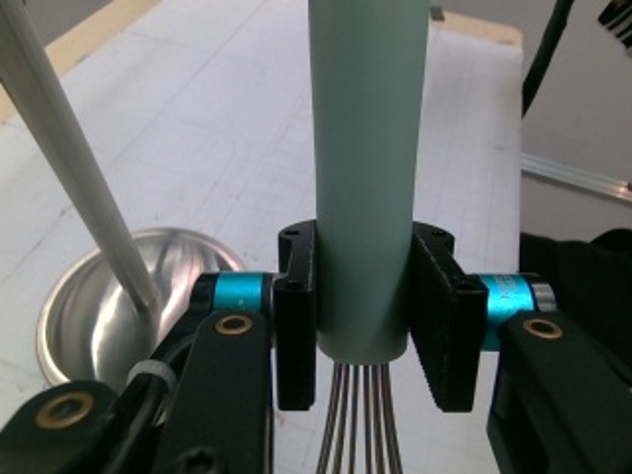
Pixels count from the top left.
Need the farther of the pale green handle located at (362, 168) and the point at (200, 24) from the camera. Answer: The point at (200, 24)
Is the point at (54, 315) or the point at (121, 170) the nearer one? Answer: The point at (54, 315)
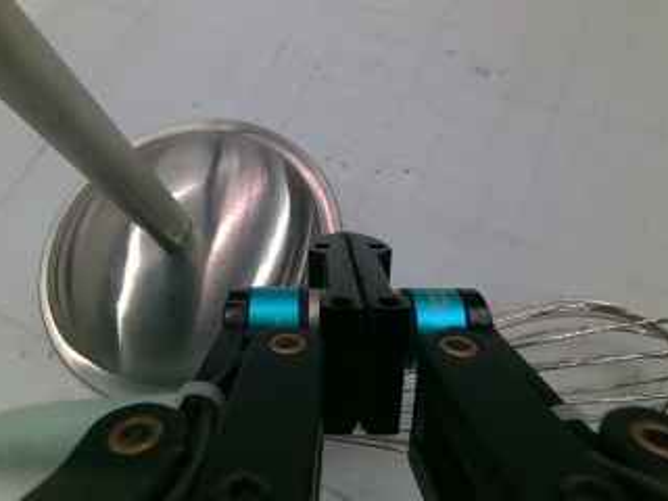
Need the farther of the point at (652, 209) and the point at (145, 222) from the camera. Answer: The point at (652, 209)
